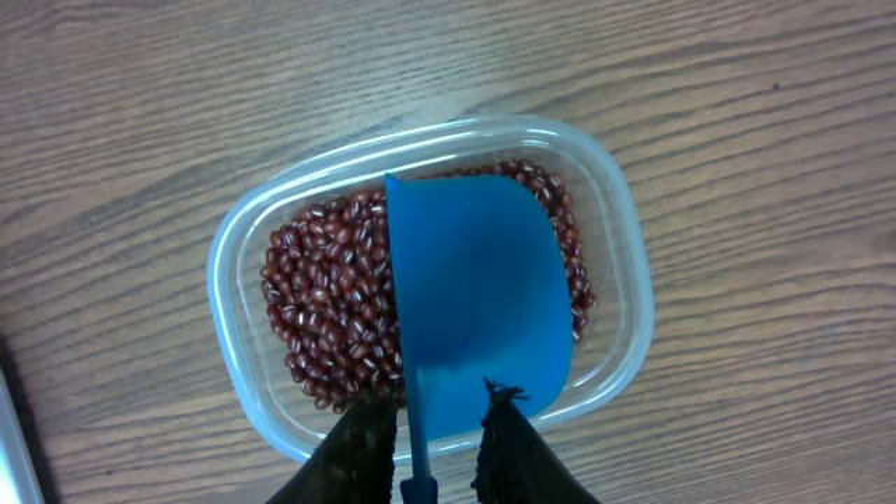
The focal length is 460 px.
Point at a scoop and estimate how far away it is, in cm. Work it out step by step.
Position in the image: (478, 258)
Opposite edges: (401, 340), (570, 331)
Span in the image = √((570 - 401)² + (340 - 331)²) = 169 px
Real span ≈ 4.6 cm
Distance = focal length × real span / span in the image = 460 × 4.6 / 169 = 12.5 cm
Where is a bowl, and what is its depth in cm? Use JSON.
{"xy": [471, 142], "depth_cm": 16.5}
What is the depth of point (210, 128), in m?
0.229
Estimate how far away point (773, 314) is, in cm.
24.6
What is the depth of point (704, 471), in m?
0.254
